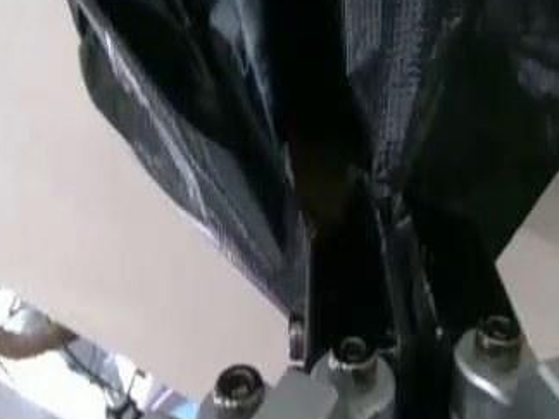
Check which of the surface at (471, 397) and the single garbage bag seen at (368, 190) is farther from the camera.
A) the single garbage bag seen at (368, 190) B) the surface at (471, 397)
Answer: A) the single garbage bag seen at (368, 190)
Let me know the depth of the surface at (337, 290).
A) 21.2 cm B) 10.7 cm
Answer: B) 10.7 cm
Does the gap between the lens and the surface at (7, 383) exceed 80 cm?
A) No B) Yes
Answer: B) Yes
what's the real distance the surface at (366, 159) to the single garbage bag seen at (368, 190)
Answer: 0.5 cm
